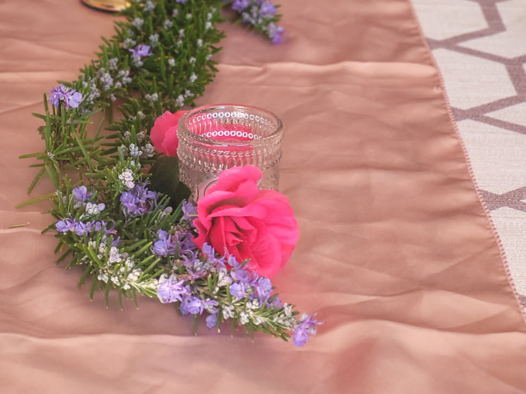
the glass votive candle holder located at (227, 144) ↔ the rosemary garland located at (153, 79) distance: 0.124 meters
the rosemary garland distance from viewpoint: 1.045 meters
